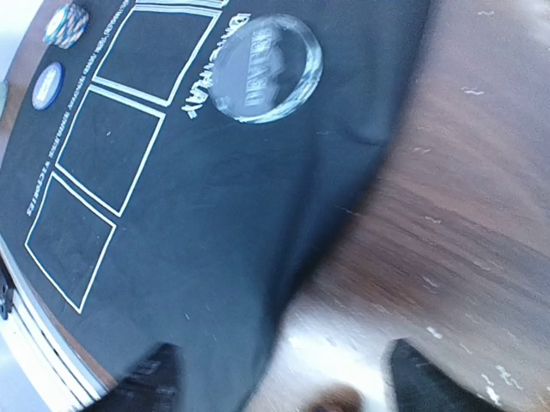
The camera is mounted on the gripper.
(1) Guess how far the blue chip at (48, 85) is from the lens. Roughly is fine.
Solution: Roughly 21 centimetres.
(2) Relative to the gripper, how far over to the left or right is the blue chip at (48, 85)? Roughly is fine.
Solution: Best guess: 23 centimetres left.
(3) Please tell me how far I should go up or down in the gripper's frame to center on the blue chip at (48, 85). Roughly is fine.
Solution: Moving 11 centimetres up aligns it.
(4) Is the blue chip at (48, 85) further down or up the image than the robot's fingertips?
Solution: In the image, the blue chip at (48, 85) appears further up.
